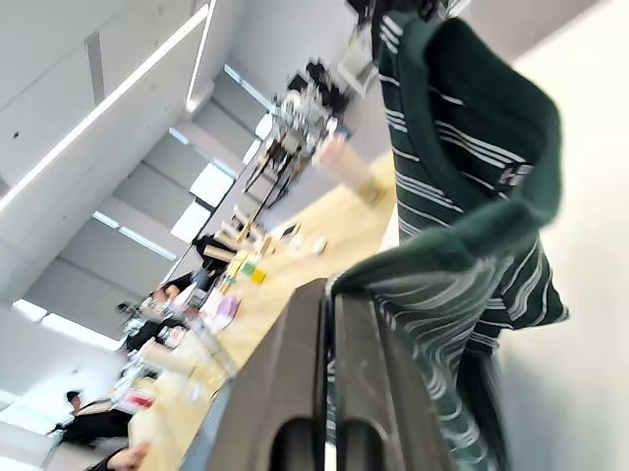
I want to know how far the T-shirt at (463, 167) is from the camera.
11.4 cm.
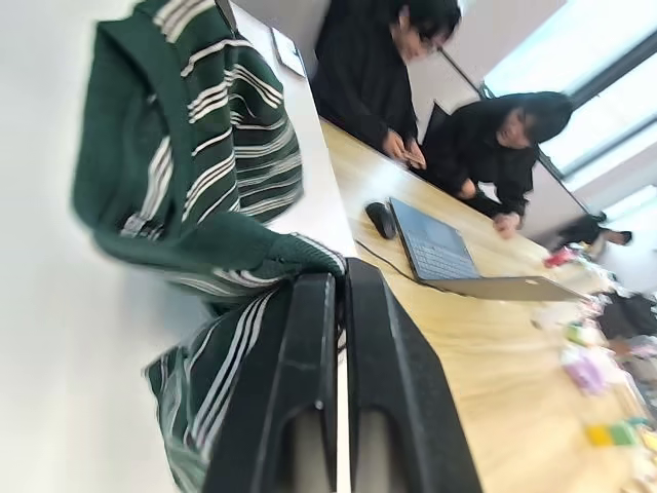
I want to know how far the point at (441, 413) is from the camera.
5.6 cm.
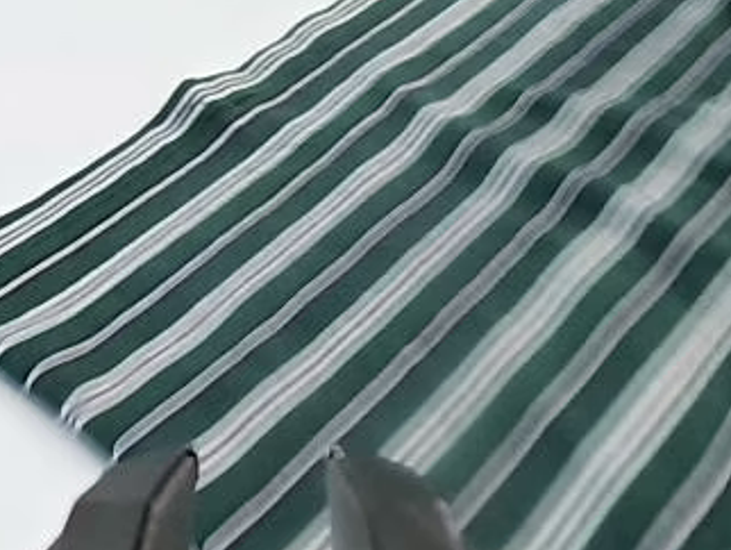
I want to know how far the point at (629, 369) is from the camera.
20.6 cm.
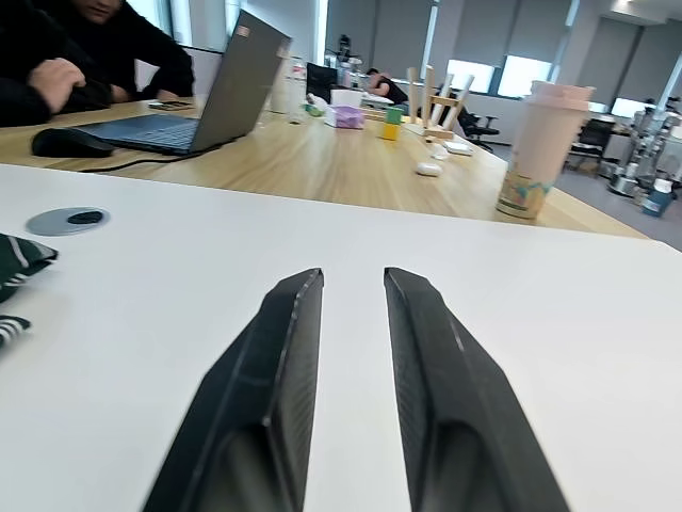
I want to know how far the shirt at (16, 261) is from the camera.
19.6 cm.
